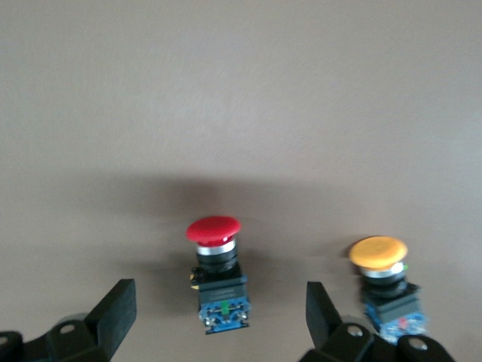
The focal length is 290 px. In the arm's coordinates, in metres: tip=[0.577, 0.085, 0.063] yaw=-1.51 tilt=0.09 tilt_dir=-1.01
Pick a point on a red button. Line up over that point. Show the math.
Red button: pixel (212, 231)
Going straight down, the gripper lands at: (222, 262)
Offset right in the image ≈ -0.007 m
Offset up in the image ≈ 0.021 m
Image right, in the arm's axes = (cos(yaw), sin(yaw)) = (cos(-1.51), sin(-1.51)) = (0.061, -0.998)
Image up, in the arm's axes = (-sin(yaw), cos(yaw)) = (0.998, 0.061)
Move = offset right · image right + offset up · image up = -0.007 · (0.061, -0.998) + 0.021 · (0.998, 0.061) = (0.021, 0.008) m
Goal = tip + move = (0.577, 0.085) + (0.021, 0.008) = (0.598, 0.093) m
Length of the move = √(0.021² + 0.008²) = 0.022 m
Lined up before the move (within 0.02 m)? 0.022 ≥ 0.02, so no
